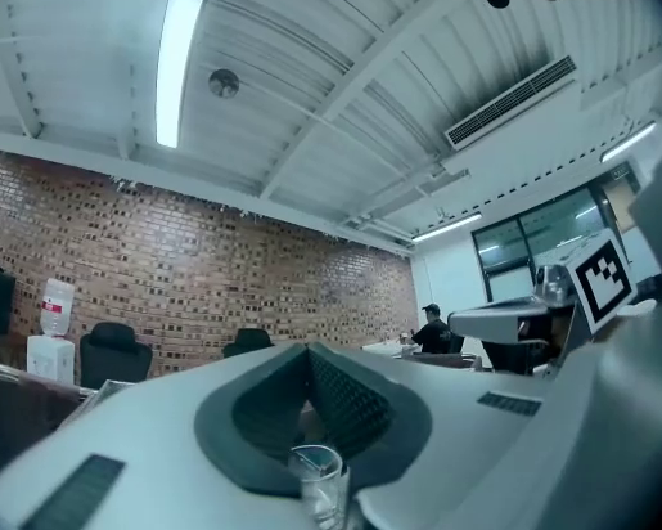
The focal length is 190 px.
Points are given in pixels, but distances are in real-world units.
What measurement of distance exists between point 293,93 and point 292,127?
447 mm

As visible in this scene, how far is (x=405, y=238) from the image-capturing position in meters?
4.551

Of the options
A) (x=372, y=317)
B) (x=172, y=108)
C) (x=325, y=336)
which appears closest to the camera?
(x=172, y=108)

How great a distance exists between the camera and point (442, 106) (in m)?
1.758

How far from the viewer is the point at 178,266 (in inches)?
74.80

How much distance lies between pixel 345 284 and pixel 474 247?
3548mm

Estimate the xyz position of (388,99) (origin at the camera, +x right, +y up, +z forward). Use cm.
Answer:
(69.7, 182.1, 171.0)

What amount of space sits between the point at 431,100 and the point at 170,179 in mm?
3515

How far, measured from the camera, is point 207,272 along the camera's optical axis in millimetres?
2112

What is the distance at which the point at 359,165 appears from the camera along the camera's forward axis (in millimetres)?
2721

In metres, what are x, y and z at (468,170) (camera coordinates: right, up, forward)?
(2.042, 1.319, 2.361)

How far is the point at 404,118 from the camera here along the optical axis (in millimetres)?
1964

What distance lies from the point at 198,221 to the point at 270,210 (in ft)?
3.715

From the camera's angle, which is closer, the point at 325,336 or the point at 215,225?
the point at 215,225

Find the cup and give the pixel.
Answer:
(318,488)

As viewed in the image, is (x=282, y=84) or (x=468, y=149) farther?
(x=468, y=149)

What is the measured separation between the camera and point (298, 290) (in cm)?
291.2

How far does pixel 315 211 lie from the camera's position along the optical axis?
3.710 m
